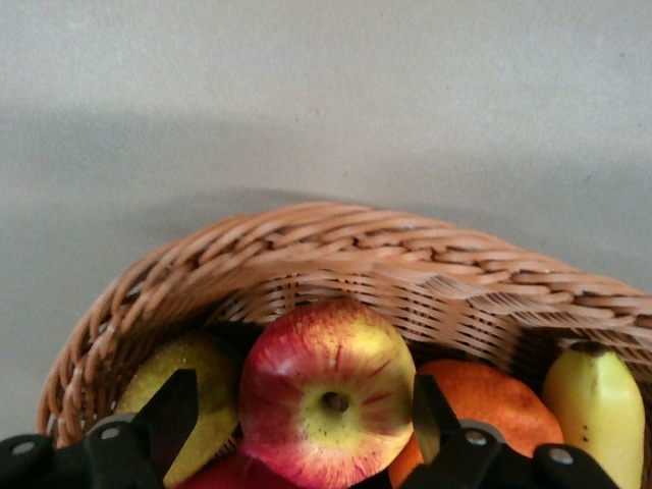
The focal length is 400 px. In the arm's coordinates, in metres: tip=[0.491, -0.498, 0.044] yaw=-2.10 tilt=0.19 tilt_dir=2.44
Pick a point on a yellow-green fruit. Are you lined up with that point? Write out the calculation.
Yellow-green fruit: at (215, 395)
Going straight down, the gripper lands at: (304, 398)
Gap right in the picture ≈ -0.035 m
Gap up in the picture ≈ 0.006 m
Picture right, in the arm's axes = (cos(yaw), sin(yaw)) = (cos(-2.10), sin(-2.10)) = (-0.505, -0.863)
Picture up, in the arm's axes = (-sin(yaw), cos(yaw)) = (0.863, -0.505)
Move = gap right × picture right + gap up × picture up = -0.035 × (-0.505, -0.863) + 0.006 × (0.863, -0.505) = (0.023, 0.027) m
Goal = tip + move = (0.491, -0.498) + (0.023, 0.027) = (0.514, -0.471) m
Length of the move = √(0.023² + 0.027²) = 0.035 m
Lined up (within 0.02 m)? 0.035 ≥ 0.02, so no
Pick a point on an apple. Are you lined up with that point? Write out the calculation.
Apple: at (326, 393)
Going straight down, the gripper lands at: (304, 398)
Gap right in the picture ≈ 0.010 m
Gap up in the picture ≈ 0.012 m
Picture right, in the arm's axes = (cos(yaw), sin(yaw)) = (cos(-2.10), sin(-2.10)) = (-0.505, -0.863)
Picture up, in the arm's axes = (-sin(yaw), cos(yaw)) = (0.863, -0.505)
Move = gap right × picture right + gap up × picture up = 0.010 × (-0.505, -0.863) + 0.012 × (0.863, -0.505) = (0.005, -0.015) m
Goal = tip + move = (0.491, -0.498) + (0.005, -0.015) = (0.496, -0.513) m
Length of the move = √(0.005² + (-0.015)²) = 0.016 m
Lined up (within 0.02 m)? 0.016 < 0.02, so yes
